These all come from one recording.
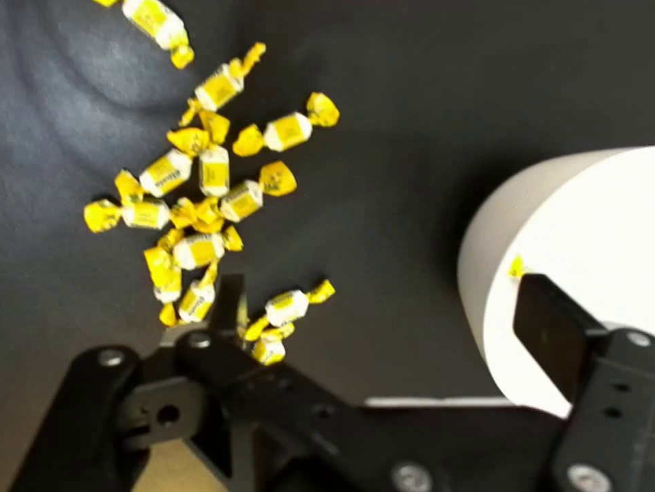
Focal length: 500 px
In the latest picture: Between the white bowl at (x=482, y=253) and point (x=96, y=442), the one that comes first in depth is point (x=96, y=442).
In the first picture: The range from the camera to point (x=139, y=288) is 28.4 cm.
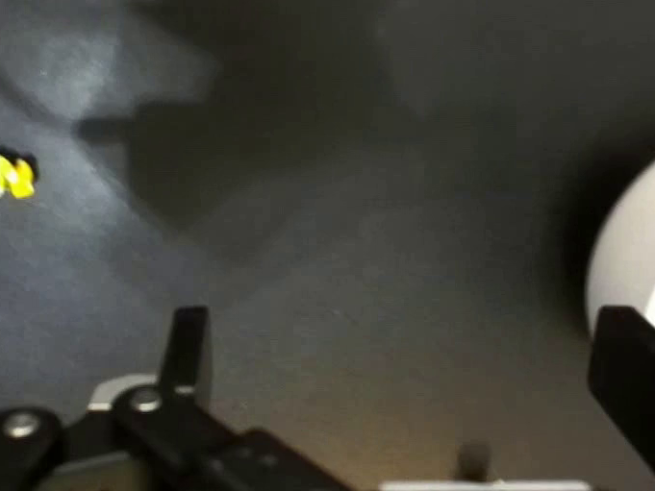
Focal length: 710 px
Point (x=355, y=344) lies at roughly 29.9 cm from the camera.
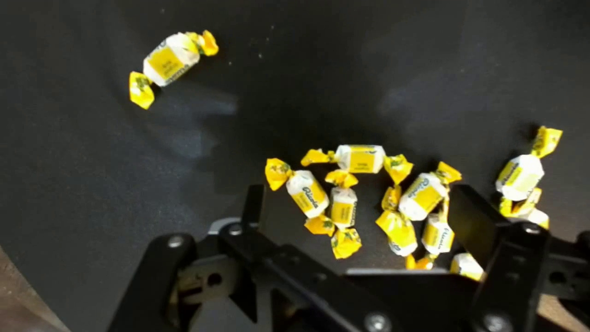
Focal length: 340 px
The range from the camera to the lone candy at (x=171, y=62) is 15.8 cm.
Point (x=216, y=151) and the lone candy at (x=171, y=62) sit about 5.2 cm from each other.
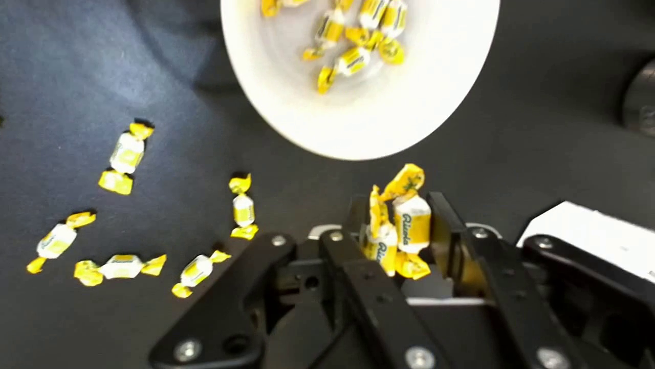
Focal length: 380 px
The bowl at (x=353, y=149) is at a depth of 24.1 cm.
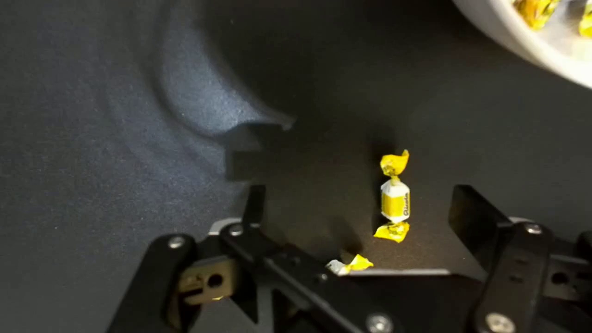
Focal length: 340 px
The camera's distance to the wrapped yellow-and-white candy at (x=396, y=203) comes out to 20.0 cm.
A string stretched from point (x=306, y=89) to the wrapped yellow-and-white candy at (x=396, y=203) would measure 8.4 cm.
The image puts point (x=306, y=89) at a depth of 19.0 cm.
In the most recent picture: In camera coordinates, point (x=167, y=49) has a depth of 17.8 cm.
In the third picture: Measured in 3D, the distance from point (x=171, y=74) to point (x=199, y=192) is 6.8 cm.
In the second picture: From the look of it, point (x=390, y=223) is 28.4 cm from the camera.
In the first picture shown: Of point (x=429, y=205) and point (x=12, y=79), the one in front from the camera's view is point (x=12, y=79).
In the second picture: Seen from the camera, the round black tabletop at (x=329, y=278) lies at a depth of 28.6 cm.
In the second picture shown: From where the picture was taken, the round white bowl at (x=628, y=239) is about 25.8 cm away.
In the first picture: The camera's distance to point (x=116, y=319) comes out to 28.7 cm.
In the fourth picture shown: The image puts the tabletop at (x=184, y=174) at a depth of 28.9 cm.
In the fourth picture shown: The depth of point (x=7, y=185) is 25.5 cm.
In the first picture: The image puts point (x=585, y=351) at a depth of 12.9 cm.
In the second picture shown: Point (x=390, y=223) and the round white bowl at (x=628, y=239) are 8.6 cm apart.
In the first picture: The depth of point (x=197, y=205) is 26.8 cm.
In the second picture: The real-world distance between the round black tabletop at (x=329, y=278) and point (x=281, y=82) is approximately 8.0 cm.
